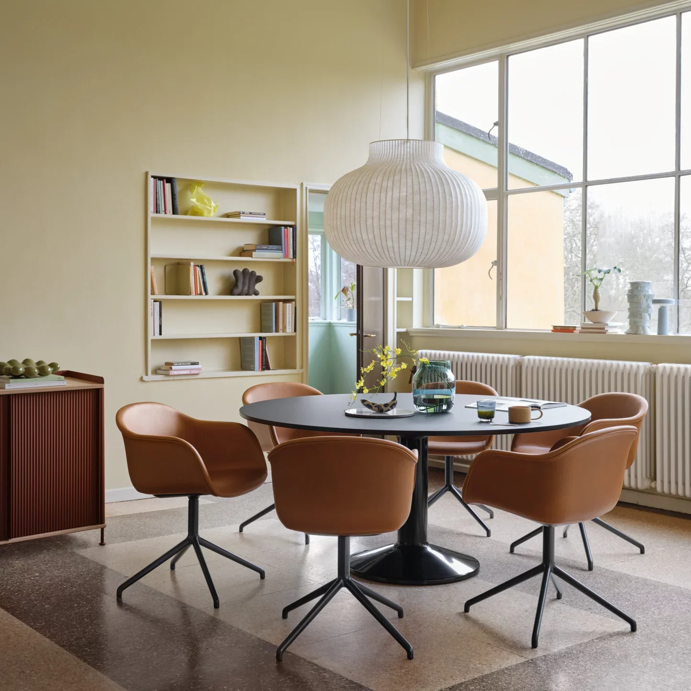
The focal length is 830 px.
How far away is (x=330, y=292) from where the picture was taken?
30.8ft

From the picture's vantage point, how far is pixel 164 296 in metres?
5.80

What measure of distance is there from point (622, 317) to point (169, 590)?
3.71 metres

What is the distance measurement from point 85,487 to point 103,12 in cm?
316

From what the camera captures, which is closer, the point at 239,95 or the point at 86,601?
the point at 86,601

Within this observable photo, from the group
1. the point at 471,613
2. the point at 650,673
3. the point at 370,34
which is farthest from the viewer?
the point at 370,34

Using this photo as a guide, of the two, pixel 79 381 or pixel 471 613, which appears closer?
pixel 471 613

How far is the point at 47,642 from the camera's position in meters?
3.24

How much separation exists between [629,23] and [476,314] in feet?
8.07

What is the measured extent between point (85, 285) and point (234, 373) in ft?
4.21

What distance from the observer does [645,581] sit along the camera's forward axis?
3.98 meters

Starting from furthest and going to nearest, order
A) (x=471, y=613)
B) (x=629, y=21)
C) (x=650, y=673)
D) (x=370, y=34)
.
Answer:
(x=370, y=34) → (x=629, y=21) → (x=471, y=613) → (x=650, y=673)

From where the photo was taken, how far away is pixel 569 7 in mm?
6057

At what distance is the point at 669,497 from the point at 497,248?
237 centimetres

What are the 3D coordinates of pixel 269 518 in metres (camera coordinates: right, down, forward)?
(-0.48, 1.08, 5.18)

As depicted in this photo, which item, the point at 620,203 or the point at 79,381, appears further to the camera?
the point at 620,203

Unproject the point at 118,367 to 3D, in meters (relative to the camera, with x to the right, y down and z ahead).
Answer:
(-1.56, 0.15, 5.67)

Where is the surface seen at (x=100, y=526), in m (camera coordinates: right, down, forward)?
(-1.37, 1.01, 4.62)

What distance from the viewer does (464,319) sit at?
7020 millimetres

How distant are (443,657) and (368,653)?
28cm

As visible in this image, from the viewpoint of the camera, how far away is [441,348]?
699 cm

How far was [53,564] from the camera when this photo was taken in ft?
13.9

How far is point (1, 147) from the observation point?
5154 millimetres
